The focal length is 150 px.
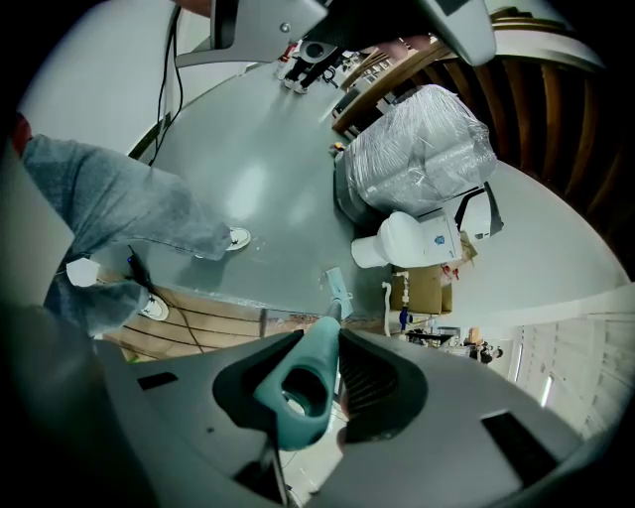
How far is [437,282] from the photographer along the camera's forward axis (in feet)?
4.210

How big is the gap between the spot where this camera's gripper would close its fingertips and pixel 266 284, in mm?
877

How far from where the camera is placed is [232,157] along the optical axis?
0.907m

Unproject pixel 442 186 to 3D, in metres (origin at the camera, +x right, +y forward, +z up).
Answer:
(0.905, 0.861, 0.503)

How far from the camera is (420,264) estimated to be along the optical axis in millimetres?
1148

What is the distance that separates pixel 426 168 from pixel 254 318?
1.540 metres

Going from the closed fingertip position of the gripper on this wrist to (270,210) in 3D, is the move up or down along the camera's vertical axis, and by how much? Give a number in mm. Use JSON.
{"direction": "up", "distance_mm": 361}

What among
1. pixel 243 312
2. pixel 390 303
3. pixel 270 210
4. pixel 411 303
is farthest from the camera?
pixel 390 303

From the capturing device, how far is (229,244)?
2.449ft

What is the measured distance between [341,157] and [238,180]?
3.493 ft

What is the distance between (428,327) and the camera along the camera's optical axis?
7.635 feet

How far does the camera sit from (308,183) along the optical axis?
4.091 feet

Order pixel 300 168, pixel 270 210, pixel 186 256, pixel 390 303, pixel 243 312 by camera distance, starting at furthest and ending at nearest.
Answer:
pixel 390 303 → pixel 300 168 → pixel 270 210 → pixel 243 312 → pixel 186 256

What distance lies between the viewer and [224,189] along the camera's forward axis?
853 millimetres

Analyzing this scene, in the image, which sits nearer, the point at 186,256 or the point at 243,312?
the point at 186,256

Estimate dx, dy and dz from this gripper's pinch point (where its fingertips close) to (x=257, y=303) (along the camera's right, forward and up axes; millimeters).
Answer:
(-367, 752, -245)

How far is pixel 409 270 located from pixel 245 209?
170.9 cm

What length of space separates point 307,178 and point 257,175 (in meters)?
0.444

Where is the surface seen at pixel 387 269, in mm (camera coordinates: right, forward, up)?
(817, 1686, -176)

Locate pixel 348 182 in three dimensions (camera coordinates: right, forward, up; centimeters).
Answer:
(26.3, 122.4, 63.4)

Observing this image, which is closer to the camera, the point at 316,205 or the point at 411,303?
the point at 316,205

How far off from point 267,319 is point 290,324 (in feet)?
0.528

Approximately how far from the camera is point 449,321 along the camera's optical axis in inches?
82.09

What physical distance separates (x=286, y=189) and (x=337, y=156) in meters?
0.824

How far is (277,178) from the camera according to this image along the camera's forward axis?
3.559 ft

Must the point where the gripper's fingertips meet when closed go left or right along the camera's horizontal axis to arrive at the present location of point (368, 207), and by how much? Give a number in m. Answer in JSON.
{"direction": "right", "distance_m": 0.444}
